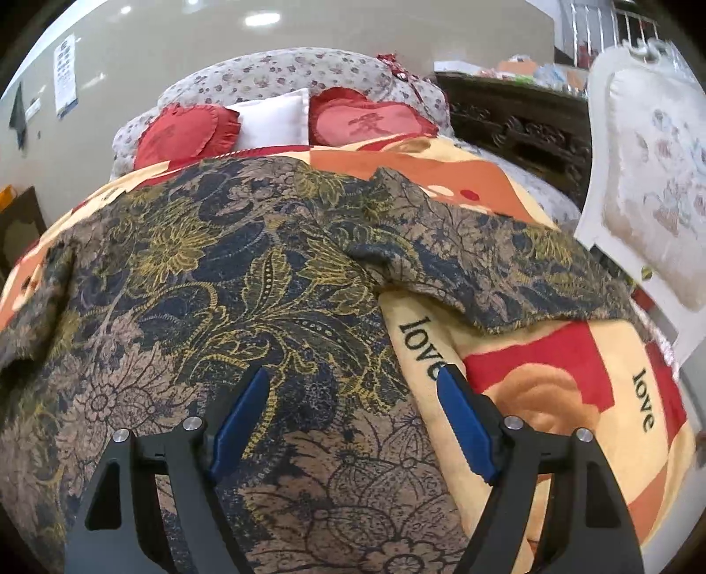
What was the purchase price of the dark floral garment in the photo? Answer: The price of the garment cannot be determined from the photo.
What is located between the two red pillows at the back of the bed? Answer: A white pillow.
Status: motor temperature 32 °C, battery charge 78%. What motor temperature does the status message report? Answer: 32 °C.
Which has more distance from the camera: the spot at (x=439, y=424) or the spot at (x=251, y=212)? Answer: the spot at (x=251, y=212)
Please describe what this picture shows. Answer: The picture shows a dark, floral-patterned garment spread across a bed with a colourful blanket and pillows, with two gripper fingers with blue pads in the foreground.
In terms of depth, which comes first from the camera: the carved dark cabinet at (x=521, y=118) or the spot at (x=309, y=287)? Answer: the spot at (x=309, y=287)
Kindly provide the distance between the carved dark cabinet at (x=521, y=118) and the spot at (x=219, y=437). Use millimeters. Roughly is fine. Don't use digits. Answer: one thousand one hundred twenty-seven millimetres
does the spot at (x=322, y=150) sit closer to the lens than the spot at (x=219, y=437) does Answer: no
